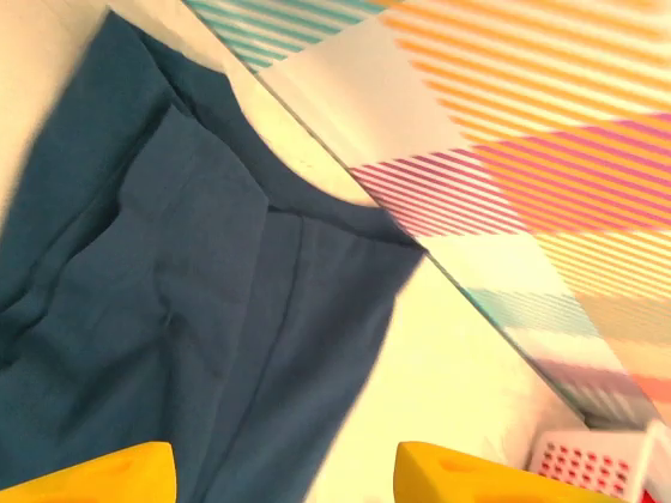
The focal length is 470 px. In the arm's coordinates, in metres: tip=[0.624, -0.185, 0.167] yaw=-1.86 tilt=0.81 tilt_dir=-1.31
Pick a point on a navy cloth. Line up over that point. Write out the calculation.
Navy cloth: at (180, 294)
Spot straight below the gripper: (69, 361)
Gap right in the picture ≈ 0.050 m
Gap up in the picture ≈ 0.024 m
Picture right, in the arm's axes = (cos(yaw), sin(yaw)) = (cos(-1.86), sin(-1.86)) = (-0.285, -0.958)
Picture up, in the arm's axes = (-sin(yaw), cos(yaw)) = (0.958, -0.285)
Move = gap right × picture right + gap up × picture up = 0.050 × (-0.285, -0.958) + 0.024 × (0.958, -0.285) = (0.009, -0.055) m
New position = tip + move = (0.624, -0.185) + (0.009, -0.055) = (0.633, -0.240) m
Length of the move = √(0.009² + (-0.055)²) = 0.056 m
Lined up before moving (within 0.02 m)? 0.056 ≥ 0.02, so no
